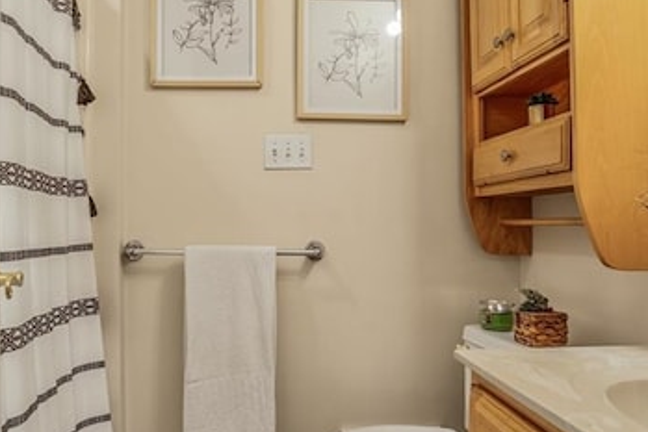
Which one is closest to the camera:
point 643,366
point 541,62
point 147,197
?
point 643,366

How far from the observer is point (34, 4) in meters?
1.20

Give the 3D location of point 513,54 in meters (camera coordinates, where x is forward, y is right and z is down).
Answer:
(1.46, 0.49, -0.43)

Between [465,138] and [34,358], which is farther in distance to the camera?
[465,138]

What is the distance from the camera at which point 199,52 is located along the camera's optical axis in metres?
1.72

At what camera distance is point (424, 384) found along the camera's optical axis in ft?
5.92

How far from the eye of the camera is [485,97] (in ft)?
5.74

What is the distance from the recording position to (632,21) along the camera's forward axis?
1236 millimetres

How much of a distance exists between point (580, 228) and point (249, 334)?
1019 mm

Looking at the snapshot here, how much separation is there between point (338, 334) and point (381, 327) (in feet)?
0.49

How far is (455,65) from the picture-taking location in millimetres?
1869

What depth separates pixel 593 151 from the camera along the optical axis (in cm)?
121

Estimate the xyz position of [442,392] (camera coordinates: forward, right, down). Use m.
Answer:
(1.81, 0.39, 0.60)

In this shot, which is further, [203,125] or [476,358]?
[203,125]

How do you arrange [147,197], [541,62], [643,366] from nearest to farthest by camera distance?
1. [643,366]
2. [541,62]
3. [147,197]

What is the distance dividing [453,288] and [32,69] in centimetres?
145

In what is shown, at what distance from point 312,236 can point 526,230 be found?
706mm

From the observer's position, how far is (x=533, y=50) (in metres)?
1.36

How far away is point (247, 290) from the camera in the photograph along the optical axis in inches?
64.7

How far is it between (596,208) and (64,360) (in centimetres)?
135

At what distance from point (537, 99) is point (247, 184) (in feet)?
2.91

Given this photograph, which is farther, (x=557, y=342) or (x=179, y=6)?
(x=179, y=6)

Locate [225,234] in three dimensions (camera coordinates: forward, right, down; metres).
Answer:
(1.72, -0.34, 0.06)
